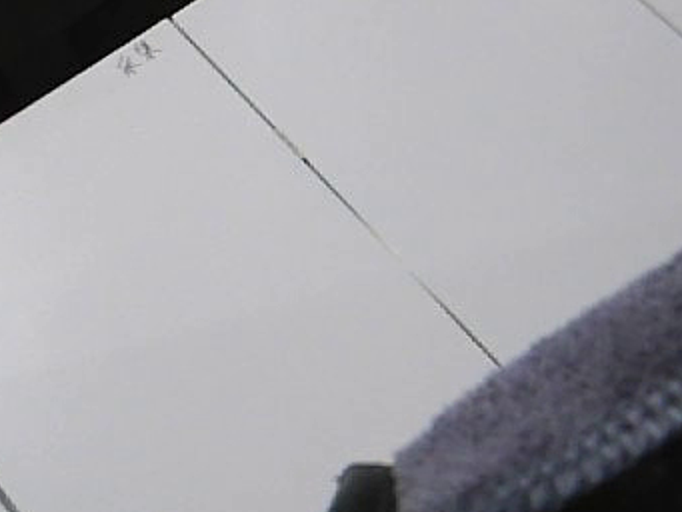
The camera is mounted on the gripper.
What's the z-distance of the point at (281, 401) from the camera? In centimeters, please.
93.2

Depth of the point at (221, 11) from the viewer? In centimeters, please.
114.6

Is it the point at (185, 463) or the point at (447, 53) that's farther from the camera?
point at (447, 53)

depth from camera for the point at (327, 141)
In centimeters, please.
105.1

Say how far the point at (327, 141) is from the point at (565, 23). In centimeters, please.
29.6

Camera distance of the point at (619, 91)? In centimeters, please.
103.7

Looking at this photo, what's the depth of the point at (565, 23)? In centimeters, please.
108.3

